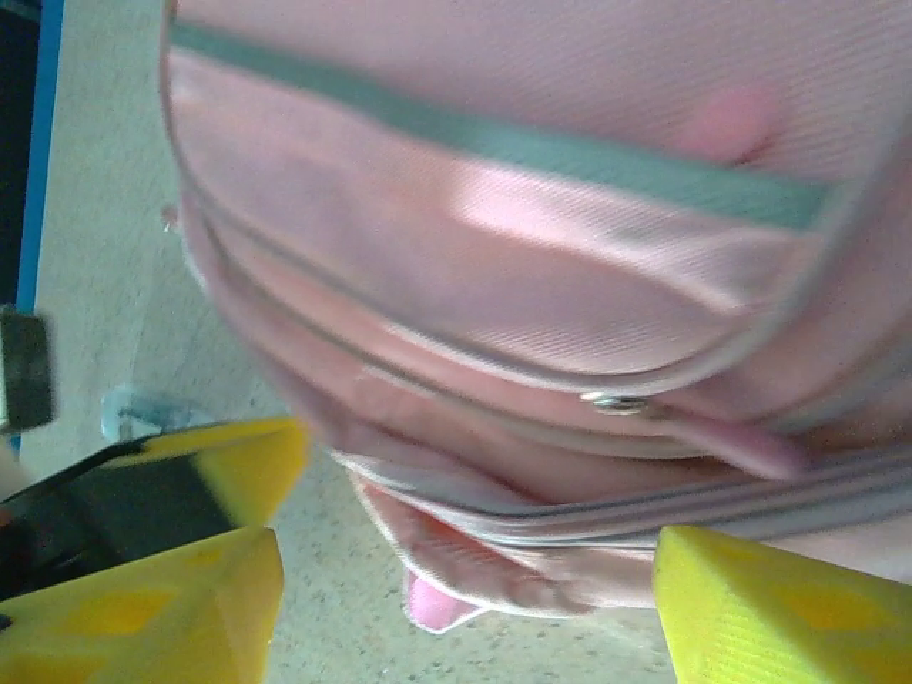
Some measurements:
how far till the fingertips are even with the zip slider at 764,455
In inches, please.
Approximately 1.3 in.
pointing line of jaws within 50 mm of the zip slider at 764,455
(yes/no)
No.
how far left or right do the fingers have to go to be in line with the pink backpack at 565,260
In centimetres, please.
Right 2.2 cm.
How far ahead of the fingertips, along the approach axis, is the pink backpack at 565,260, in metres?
Approximately 0.052 m.
